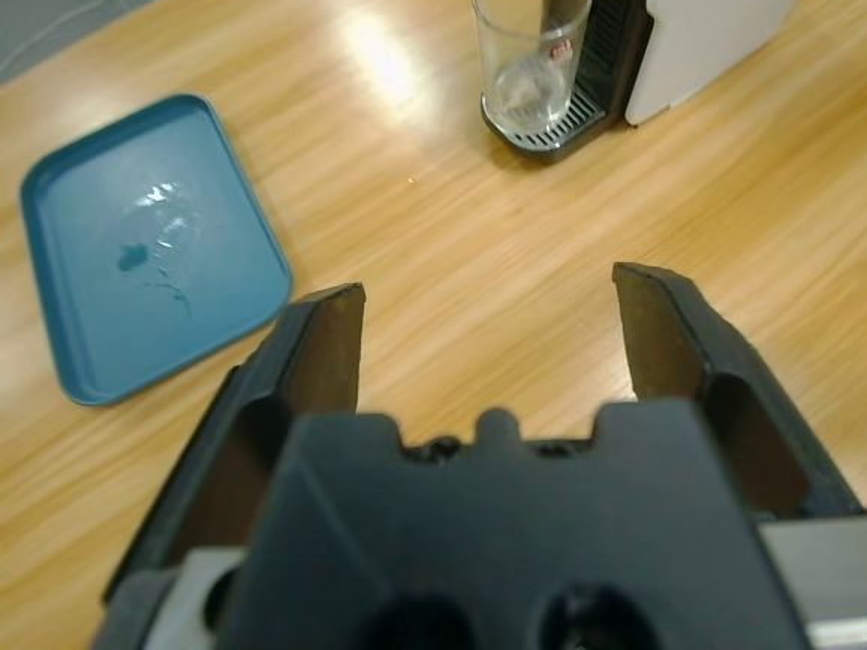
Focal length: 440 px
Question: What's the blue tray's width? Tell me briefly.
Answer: Roughly 17.1 cm.

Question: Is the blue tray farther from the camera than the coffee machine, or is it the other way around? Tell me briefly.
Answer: The blue tray is the more distant one.

